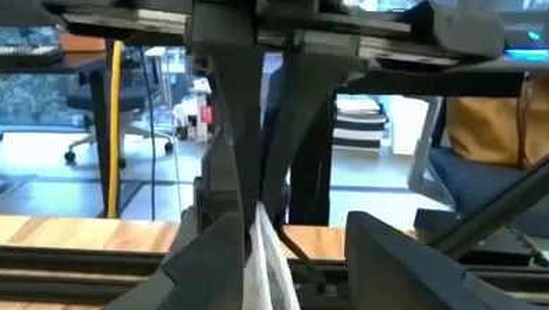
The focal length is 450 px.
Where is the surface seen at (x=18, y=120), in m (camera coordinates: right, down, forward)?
(-1.928, -0.257, 3.245)

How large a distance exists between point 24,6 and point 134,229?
2921 millimetres

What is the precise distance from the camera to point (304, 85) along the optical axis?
0.181m

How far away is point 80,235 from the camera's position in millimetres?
581

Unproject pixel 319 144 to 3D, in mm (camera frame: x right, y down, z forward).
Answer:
(80, -19, 826)

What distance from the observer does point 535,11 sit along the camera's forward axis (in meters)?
1.510

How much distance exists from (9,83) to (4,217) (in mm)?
3027

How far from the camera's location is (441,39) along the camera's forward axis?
0.593 feet

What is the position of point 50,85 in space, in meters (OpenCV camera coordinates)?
(-1.638, -0.504, 3.171)

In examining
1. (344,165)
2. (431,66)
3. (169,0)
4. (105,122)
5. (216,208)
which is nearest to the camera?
(169,0)

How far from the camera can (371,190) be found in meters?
2.486

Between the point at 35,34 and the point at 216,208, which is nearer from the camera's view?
the point at 216,208

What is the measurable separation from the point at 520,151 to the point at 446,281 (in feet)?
4.770

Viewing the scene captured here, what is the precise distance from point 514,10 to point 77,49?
5.347 ft

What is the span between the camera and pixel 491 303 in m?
0.064

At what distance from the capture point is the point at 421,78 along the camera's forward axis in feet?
2.491

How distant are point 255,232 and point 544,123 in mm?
1396

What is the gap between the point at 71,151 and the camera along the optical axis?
2.894 metres

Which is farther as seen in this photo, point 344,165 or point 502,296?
point 344,165

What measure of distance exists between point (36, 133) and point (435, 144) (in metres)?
2.969

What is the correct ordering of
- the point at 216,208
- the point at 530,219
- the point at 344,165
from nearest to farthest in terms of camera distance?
the point at 216,208
the point at 530,219
the point at 344,165

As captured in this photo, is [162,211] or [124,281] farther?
[162,211]

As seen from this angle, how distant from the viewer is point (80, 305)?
452mm
